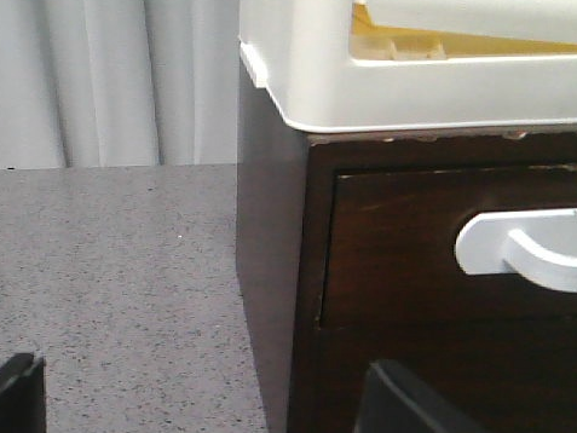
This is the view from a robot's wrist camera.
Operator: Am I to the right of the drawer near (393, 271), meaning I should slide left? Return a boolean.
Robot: false
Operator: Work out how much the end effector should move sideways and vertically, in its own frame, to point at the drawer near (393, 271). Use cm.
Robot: right: 8.9cm, down: 4.3cm
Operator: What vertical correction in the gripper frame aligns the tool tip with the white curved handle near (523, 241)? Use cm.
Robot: down: 2.3cm
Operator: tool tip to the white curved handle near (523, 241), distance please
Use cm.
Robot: 19.6cm
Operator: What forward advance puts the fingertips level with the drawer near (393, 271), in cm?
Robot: 15.2cm
